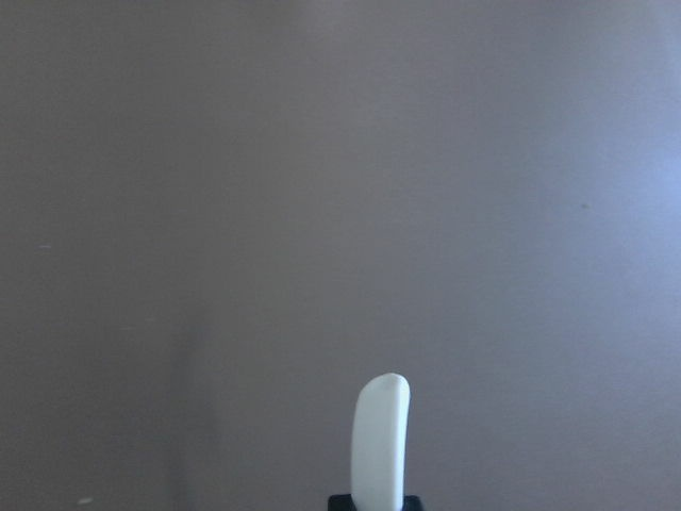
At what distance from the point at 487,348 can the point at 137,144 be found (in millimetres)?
224

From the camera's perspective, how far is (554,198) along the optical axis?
1.145 ft

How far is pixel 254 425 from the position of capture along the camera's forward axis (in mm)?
231

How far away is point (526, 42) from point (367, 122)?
0.18 m

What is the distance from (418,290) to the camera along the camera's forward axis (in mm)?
286

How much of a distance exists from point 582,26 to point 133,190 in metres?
0.40

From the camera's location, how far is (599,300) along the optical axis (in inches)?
13.03

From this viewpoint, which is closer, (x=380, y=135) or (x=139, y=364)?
(x=139, y=364)

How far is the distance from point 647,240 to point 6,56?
1.393 feet

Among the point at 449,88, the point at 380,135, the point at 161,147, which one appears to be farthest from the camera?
the point at 449,88

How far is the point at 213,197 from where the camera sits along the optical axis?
0.860 ft

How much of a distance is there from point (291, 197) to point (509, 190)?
155 millimetres

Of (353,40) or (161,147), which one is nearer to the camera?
(161,147)

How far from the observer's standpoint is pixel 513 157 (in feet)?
1.15

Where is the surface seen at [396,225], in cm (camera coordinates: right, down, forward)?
(3.3, -2.0, 29.6)

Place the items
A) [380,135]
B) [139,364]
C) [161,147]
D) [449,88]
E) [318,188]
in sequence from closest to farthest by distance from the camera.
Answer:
[139,364] → [161,147] → [318,188] → [380,135] → [449,88]

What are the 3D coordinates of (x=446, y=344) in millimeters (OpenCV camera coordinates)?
(60, 49, 280)

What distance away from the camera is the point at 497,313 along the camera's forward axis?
29.9 centimetres

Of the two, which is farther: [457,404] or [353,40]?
[353,40]

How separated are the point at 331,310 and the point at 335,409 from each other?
0.05 meters

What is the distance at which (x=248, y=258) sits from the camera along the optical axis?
0.845 ft

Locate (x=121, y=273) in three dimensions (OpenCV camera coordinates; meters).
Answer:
(-0.104, 0.007, 0.234)

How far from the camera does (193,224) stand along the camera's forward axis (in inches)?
9.99
